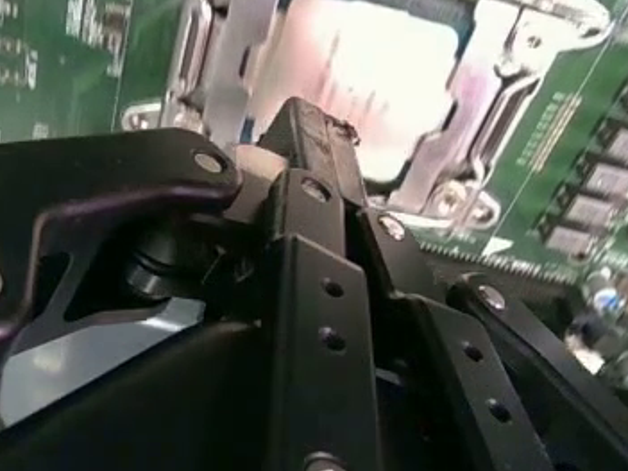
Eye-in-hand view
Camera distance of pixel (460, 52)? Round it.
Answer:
16 cm
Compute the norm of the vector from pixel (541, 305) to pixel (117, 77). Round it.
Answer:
14 cm
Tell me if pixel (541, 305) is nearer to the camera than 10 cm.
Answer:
nope
